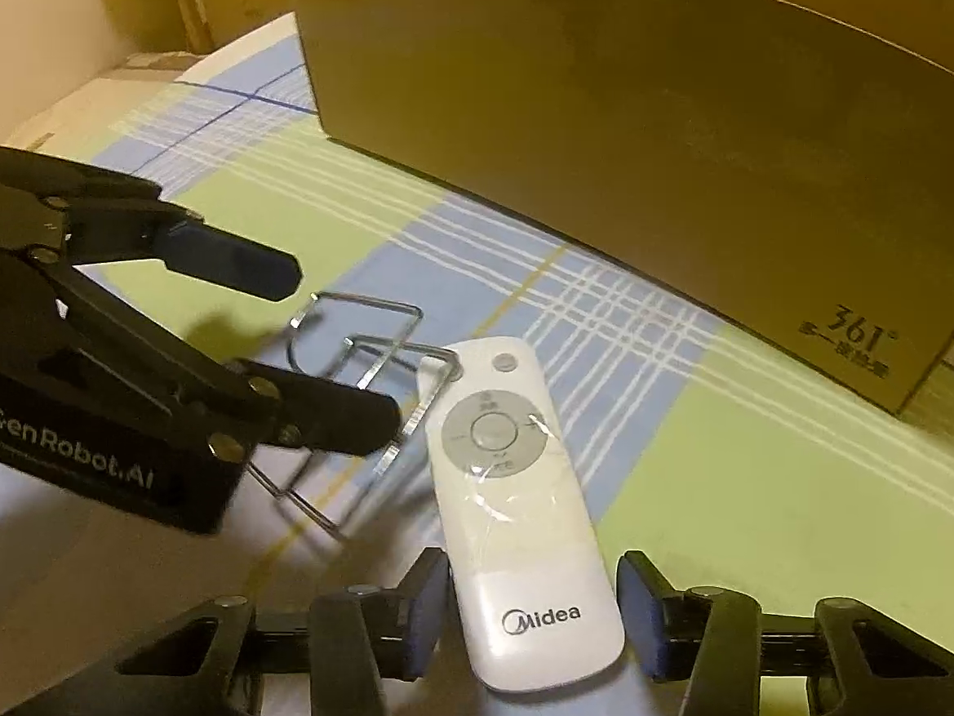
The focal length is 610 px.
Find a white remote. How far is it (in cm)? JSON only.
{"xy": [542, 622], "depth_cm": 13.1}
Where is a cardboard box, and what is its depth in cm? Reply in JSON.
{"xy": [787, 139], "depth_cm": 15.8}
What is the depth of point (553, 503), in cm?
14.8
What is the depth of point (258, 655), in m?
0.08
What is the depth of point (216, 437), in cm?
11.4
